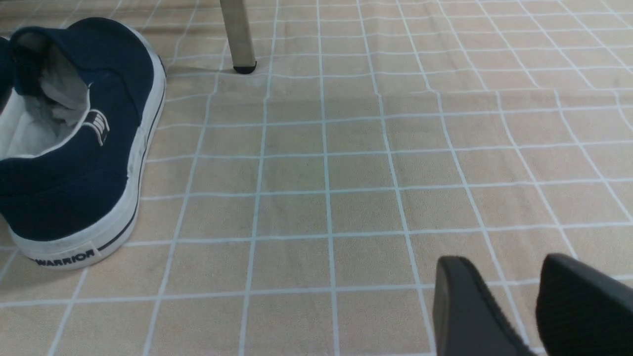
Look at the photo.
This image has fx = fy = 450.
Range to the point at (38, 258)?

Approx. 286 millimetres.

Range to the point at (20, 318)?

Approx. 278 millimetres.

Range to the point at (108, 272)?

Approx. 300 millimetres.

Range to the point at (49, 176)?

Approx. 258 millimetres.

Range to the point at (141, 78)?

Approx. 374 millimetres.

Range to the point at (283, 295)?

Approx. 282 millimetres.

